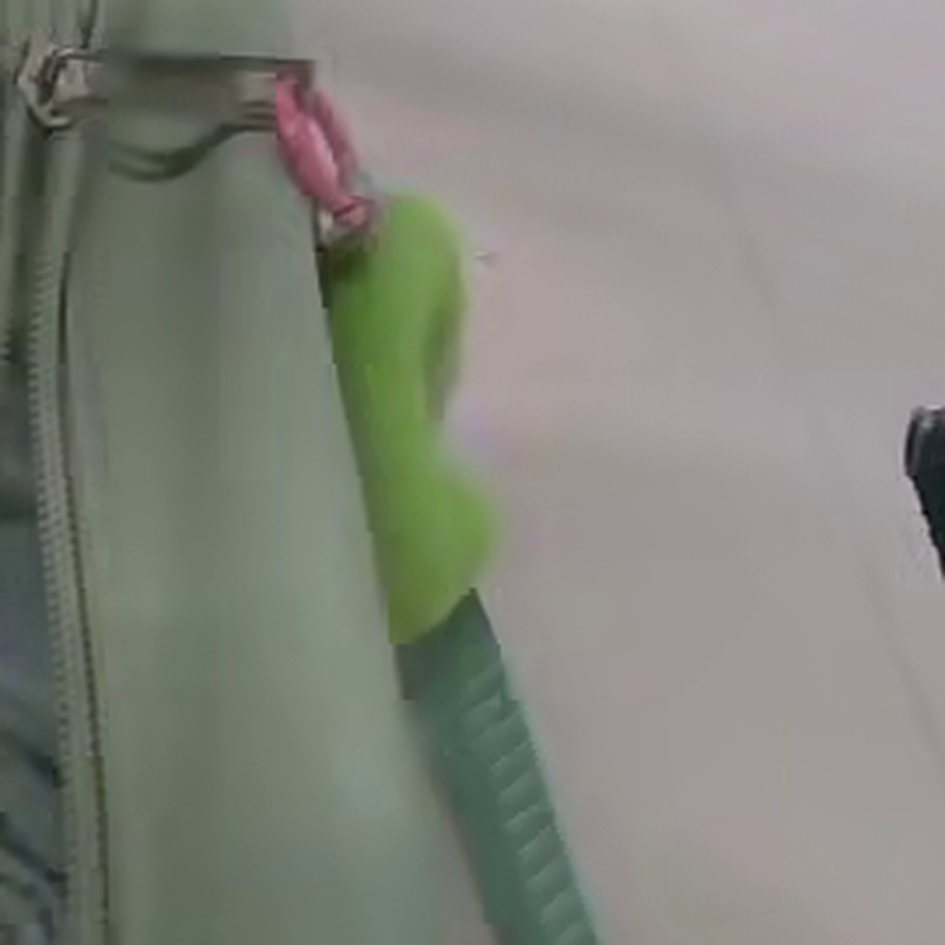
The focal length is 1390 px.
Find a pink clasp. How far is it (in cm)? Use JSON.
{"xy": [313, 141], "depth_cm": 17.8}
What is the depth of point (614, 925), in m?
0.273
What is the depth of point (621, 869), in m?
0.280
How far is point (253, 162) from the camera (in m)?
0.175
